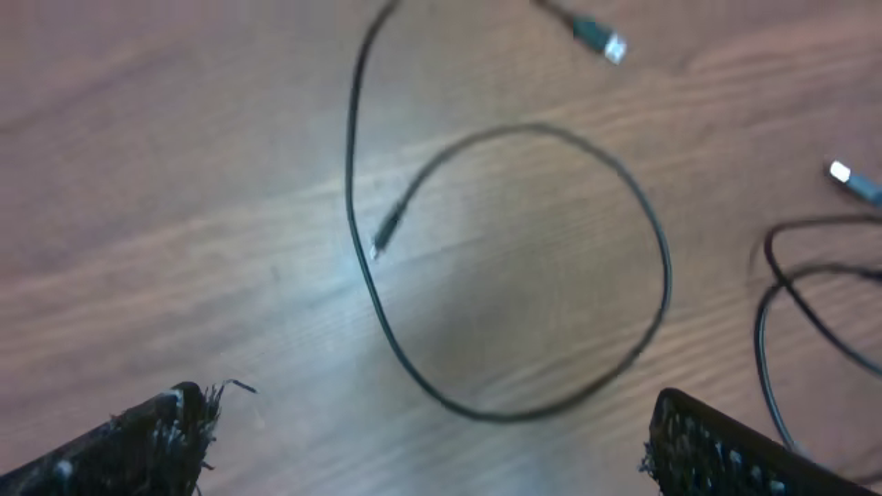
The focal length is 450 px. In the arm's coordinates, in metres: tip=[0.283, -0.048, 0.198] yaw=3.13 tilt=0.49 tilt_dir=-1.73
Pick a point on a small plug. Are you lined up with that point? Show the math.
Small plug: at (393, 218)
Going straight down, the gripper lands at: (413, 315)
Gap right in the picture ≈ -0.014 m
Gap up in the picture ≈ 0.066 m
Picture right, in the arm's axes = (cos(yaw), sin(yaw)) = (cos(3.13), sin(3.13)) = (-1.000, 0.012)
Picture up, in the arm's axes = (-sin(yaw), cos(yaw)) = (-0.012, -1.000)
Move = gap right · picture right + gap up · picture up = -0.014 · (-1.000, 0.012) + 0.066 · (-0.012, -1.000) = (0.013, -0.066) m
New position = tip + move = (0.283, -0.048) + (0.013, -0.066) = (0.296, -0.114) m
Distance to move = √(0.013² + (-0.066)²) = 0.067 m
Lined up (within 0.02 m)? 0.067 ≥ 0.02, so no
